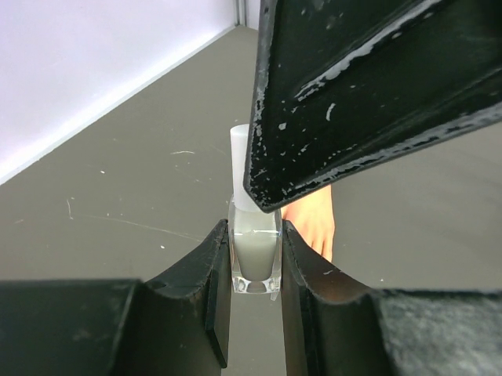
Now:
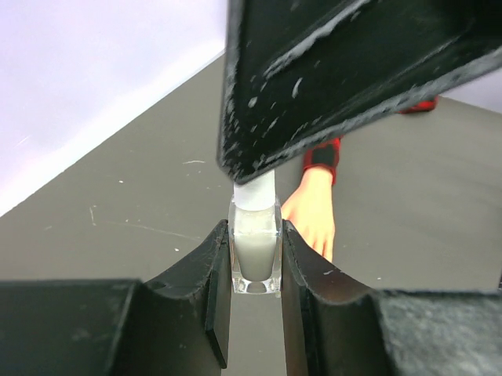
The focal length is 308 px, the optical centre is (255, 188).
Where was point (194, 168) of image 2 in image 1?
[183, 159]
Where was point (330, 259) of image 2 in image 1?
[330, 258]
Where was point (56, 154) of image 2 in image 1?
[30, 141]
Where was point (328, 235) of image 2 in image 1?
[327, 233]
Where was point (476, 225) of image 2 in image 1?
[481, 224]
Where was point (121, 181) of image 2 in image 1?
[102, 171]
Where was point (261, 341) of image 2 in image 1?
[255, 348]
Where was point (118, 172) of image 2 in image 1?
[100, 162]
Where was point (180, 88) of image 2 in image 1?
[169, 74]
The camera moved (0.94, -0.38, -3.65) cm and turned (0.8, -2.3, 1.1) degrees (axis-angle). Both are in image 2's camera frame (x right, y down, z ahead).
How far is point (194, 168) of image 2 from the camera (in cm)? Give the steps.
Match in image 1: (183, 159)
Lens distortion: small
Corrected for the turn = (183, 159) rotated by (-0.8, 2.3, -1.1) degrees = (196, 165)
Shift in y = 165 - 168 = -3 px, too small to triangulate
Depth ≈ 56.5 cm
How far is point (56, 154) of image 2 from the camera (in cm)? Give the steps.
Match in image 1: (30, 141)
Lens distortion: small
Corrected for the turn = (30, 141) rotated by (-0.8, 2.3, -1.1) degrees = (48, 151)
Shift in x = 48 - 56 = -8 px, too small to triangulate
Depth ≈ 58.6 cm
